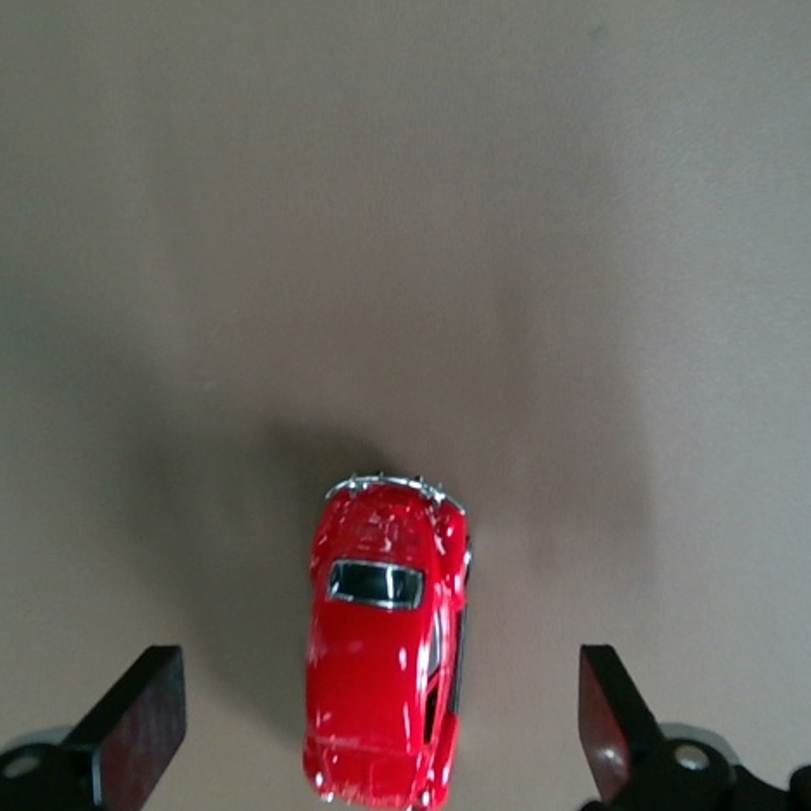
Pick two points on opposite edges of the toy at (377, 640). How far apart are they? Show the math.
Actual size ≈ 4.1 cm
Opposite edges: (310, 635), (461, 647)
Size in the image = sqrt((461 - 310)^2 + (647 - 635)^2) = 151 px
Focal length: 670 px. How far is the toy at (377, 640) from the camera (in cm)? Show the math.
Distance = focal length * actual size / size in the image = 670 * 4.1 / 151 = 18.2 cm
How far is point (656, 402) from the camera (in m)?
0.175
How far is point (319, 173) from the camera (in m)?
0.179
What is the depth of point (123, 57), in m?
0.182
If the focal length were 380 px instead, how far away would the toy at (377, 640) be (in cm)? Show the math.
Distance = focal length * actual size / size in the image = 380 * 4.1 / 151 = 10.3 cm
